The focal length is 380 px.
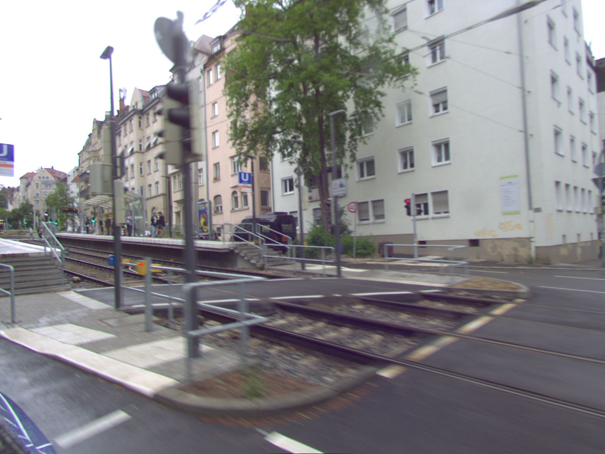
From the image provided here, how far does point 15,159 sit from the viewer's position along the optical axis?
12094 mm

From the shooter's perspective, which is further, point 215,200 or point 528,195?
point 215,200

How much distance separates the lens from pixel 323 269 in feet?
49.1

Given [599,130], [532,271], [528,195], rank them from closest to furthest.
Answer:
[532,271]
[528,195]
[599,130]

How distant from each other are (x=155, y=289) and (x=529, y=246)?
16.1 metres

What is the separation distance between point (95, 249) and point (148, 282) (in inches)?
954

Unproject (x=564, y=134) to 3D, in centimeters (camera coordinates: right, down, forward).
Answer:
(1415, -488, 1999)

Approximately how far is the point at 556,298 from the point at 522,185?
11.3m

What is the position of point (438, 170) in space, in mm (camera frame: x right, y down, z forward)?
(7548, -3057, 20666)

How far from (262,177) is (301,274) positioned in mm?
22744

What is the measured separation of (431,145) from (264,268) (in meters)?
12.2

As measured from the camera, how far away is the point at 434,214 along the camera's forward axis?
69.2ft

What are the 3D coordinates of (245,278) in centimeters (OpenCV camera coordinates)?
(-209, 185, 1396)

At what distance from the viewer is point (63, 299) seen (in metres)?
9.46

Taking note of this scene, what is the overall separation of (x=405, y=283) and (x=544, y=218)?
1029cm

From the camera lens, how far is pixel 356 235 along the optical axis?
25085 millimetres

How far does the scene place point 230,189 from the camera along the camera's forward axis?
36876 millimetres

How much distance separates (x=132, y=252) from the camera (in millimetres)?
26617

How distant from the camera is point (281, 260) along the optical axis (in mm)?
14203

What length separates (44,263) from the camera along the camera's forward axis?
11895mm

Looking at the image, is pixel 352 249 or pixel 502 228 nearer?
pixel 502 228

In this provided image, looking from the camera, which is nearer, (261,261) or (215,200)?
(261,261)

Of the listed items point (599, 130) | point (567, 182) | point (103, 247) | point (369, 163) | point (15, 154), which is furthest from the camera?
point (103, 247)
